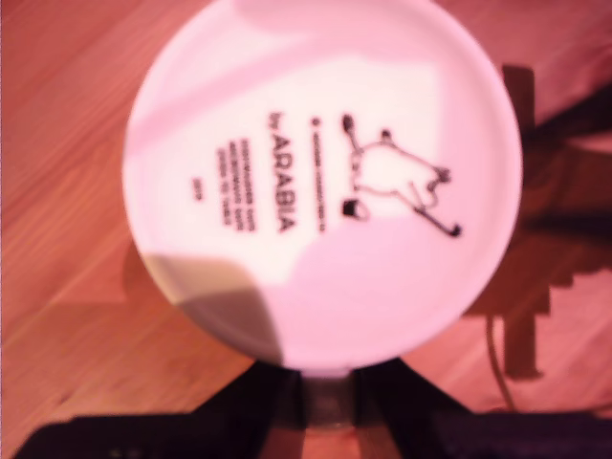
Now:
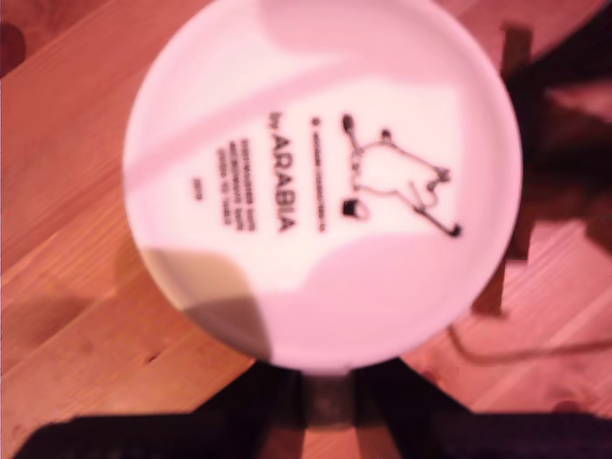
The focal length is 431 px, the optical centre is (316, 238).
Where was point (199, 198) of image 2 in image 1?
moved
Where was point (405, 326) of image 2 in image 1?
moved
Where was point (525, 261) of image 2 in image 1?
hidden
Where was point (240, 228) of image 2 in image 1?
moved
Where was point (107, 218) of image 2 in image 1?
[5, 257]
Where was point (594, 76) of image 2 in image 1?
hidden
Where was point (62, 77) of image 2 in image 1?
out of view
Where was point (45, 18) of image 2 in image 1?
out of view
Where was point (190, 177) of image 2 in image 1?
moved
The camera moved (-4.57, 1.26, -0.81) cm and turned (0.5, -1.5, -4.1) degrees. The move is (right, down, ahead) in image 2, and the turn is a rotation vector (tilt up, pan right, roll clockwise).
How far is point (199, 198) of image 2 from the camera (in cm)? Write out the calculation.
In image 1: it moved, so can't triangulate
Depth: about 8.1 cm
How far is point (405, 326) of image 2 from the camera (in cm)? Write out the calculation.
In image 1: it moved, so can't triangulate
Depth: about 7.8 cm
